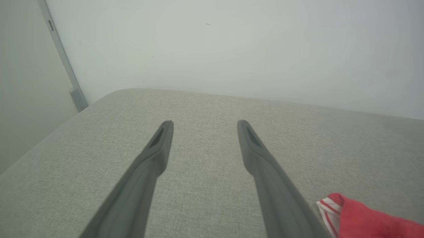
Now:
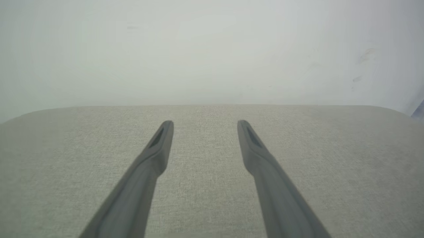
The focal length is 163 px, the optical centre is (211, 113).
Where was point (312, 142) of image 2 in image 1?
[384, 148]
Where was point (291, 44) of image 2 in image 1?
[366, 48]
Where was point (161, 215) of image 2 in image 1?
[250, 180]
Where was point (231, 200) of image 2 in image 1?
[307, 181]
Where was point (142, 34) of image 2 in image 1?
[218, 31]
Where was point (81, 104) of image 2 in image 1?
[156, 87]
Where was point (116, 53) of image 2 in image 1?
[192, 46]
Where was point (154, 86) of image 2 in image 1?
[219, 78]
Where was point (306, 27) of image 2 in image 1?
[385, 31]
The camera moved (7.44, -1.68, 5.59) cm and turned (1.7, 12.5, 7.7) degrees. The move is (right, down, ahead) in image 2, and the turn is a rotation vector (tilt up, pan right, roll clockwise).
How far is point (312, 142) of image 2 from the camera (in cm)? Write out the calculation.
Same point in image 1: (384, 148)
Lens distortion: too large to triangulate
Depth by eye ≈ 29.6 cm
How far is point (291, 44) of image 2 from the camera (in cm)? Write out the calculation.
Same point in image 1: (366, 48)
Lens distortion: too large to triangulate
Depth by eye ≈ 54.4 cm
